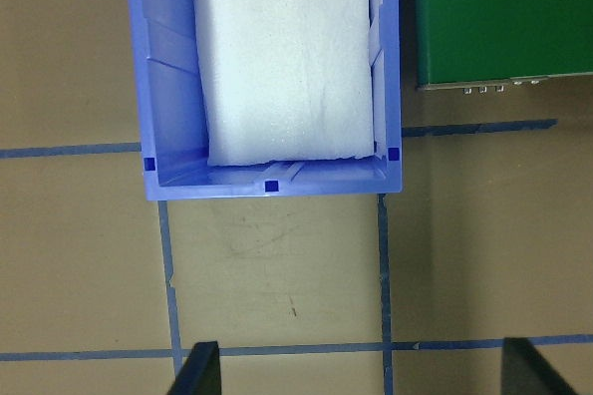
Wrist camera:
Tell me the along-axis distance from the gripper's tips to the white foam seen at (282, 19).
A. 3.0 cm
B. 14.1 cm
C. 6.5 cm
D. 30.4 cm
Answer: D
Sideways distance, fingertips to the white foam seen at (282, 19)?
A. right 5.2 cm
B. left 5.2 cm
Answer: B
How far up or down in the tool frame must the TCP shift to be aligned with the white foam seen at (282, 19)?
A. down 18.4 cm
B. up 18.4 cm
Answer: B
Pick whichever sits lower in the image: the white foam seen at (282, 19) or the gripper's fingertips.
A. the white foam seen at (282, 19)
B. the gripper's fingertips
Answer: B
